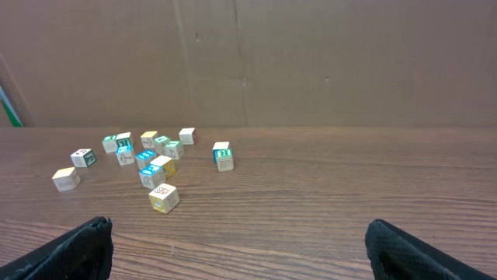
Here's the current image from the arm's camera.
Check: the ball-marked cube located at (165,197) lies to the left of the end effector? Yes or no? -> yes
Tell me whether the jaws would still fall short of the ball-marked cube located at (165,197) once pushed 11 cm along their axis. Yes or no? -> yes
